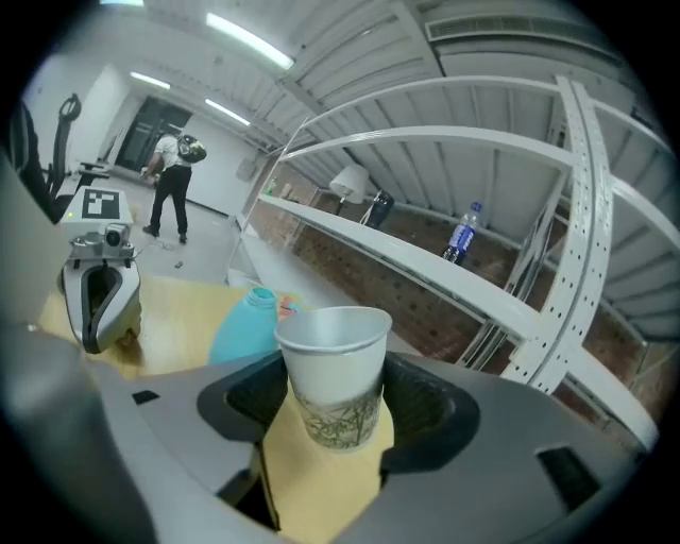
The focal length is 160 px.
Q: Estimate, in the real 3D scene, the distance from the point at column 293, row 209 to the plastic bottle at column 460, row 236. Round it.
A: 29 inches
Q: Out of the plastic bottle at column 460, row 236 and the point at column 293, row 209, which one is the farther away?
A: the point at column 293, row 209
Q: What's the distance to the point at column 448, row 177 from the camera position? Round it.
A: 22 inches
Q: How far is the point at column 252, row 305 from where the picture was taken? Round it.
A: 5 inches
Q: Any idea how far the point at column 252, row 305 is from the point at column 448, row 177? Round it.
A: 33 inches
